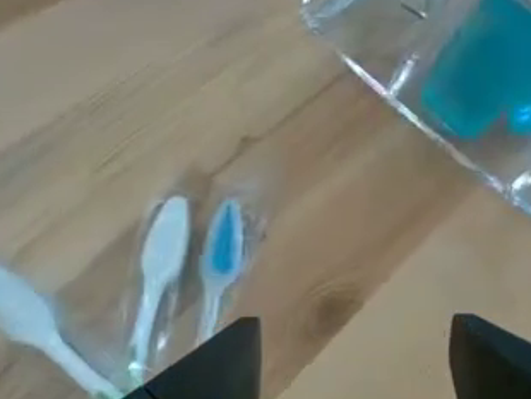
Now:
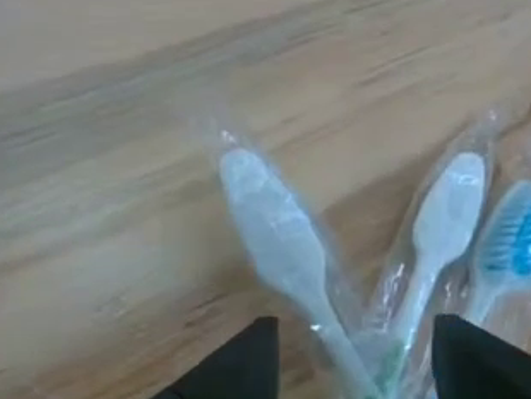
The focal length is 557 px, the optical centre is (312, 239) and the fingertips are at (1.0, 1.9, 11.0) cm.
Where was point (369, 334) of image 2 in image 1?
[122, 347]
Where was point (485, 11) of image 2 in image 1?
[196, 78]
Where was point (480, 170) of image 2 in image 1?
[183, 207]
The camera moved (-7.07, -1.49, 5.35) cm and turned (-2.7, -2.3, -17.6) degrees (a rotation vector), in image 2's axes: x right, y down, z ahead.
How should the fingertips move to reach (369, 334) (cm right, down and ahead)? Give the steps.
In image 1: (122, 347)
Lens distortion: small
With the camera's turn undone = (122, 347) rotated by (2.7, 2.3, 17.6) degrees = (128, 261)
Shift in x = 128 - 369 = -241 px
Pixels from centre = 128 - 312 = -184 px
Depth = (focal length · move right - pixels from centre · move ahead) / shift = (557 · (-7.07) - (-184) · 5.35) / (-241) = (-3937.99 - (-984.4)) / (-241) = -2953.59 / (-241) = 12.3 cm
Right of the camera = (x - centre x) · depth / focal length = (369 - 312) · 12.3 / 557 = 1.3 cm
Down from the camera = (y - centre y) · depth / focal length = (334 - 239) · 12.3 / 557 = 2.1 cm
From the fingertips = (right, down, depth) - fingertips = (1.3, 2.1, 12.3) - (1.0, 1.9, 11.0) = (0.3, 0.2, 1.3) cm
Between the fingers? maybe
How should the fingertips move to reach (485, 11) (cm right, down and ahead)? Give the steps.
In image 1: (196, 78)
Lens distortion: small
With the camera's turn undone = (196, 78) rotated by (2.7, 2.3, 17.6) degrees = (276, 26)
Shift in x = 276 - 485 = -209 px
Pixels from centre = 276 - 312 = -36 px
Depth = (focal length · move right - pixels from centre · move ahead) / shift = (557 · (-7.07) - (-36) · 5.35) / (-209) = (-3937.99 - (-192.6)) / (-209) = -3745.39 / (-209) = 17.9 cm
Right of the camera = (x - centre x) · depth / focal length = (485 - 312) · 17.9 / 557 = 5.6 cm
Down from the camera = (y - centre y) · depth / focal length = (11 - 239) · 17.9 / 557 = -7.3 cm
From the fingertips = (right, down, depth) - fingertips = (5.6, -7.3, 17.9) - (1.0, 1.9, 11.0) = (4.6, -9.2, 6.9) cm
Between the fingers? no
